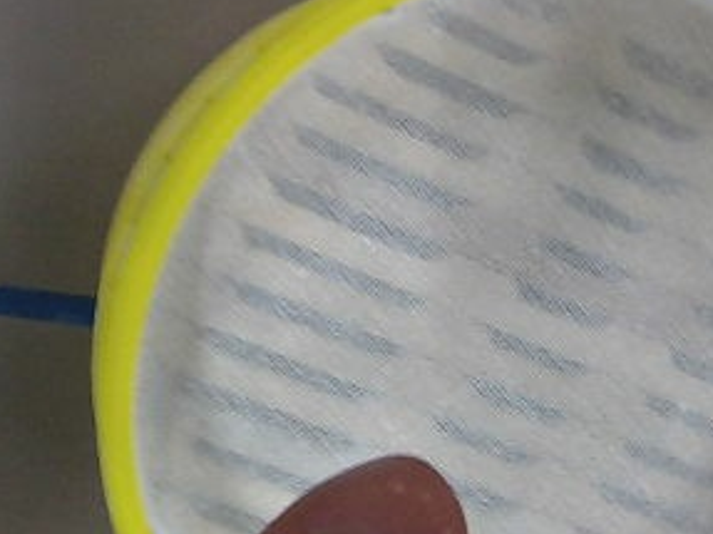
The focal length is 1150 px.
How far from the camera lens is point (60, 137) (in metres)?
0.362

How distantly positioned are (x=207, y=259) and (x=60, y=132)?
0.101m

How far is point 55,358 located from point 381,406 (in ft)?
0.409

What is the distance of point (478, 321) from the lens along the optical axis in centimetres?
30.9

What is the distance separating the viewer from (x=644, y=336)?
1.047 feet

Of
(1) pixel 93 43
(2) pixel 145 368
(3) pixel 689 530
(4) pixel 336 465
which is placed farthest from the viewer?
(1) pixel 93 43

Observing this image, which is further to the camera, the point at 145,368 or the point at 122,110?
the point at 122,110

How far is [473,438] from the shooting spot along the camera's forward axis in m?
0.314

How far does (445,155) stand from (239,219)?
2.21 inches

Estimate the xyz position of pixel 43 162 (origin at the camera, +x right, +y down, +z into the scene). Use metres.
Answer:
(-0.100, -0.033, 0.362)

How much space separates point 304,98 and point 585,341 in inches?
4.00

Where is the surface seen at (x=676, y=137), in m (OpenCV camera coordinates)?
(0.085, -0.034, 0.311)

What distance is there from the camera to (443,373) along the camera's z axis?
1.015ft

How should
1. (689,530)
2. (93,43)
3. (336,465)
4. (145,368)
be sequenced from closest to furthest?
(145,368) < (336,465) < (689,530) < (93,43)

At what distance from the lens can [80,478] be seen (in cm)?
38.2

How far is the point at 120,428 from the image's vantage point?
0.865 feet

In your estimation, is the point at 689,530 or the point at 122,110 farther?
the point at 122,110

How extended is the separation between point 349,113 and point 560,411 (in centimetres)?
10.1

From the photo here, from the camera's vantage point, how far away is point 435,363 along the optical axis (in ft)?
1.013

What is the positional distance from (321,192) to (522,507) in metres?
0.105

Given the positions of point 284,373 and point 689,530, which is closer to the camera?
point 284,373

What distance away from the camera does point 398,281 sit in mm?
303

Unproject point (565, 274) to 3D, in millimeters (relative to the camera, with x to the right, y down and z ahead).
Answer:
(56, 2, 312)
